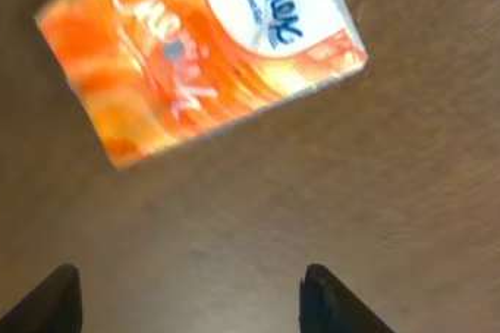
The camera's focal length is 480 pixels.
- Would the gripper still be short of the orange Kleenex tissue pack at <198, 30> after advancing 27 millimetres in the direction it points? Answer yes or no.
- Yes
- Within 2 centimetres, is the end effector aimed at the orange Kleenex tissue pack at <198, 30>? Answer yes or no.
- No
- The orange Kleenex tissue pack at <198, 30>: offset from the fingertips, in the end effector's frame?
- 4 millimetres right; 41 millimetres up; 49 millimetres forward
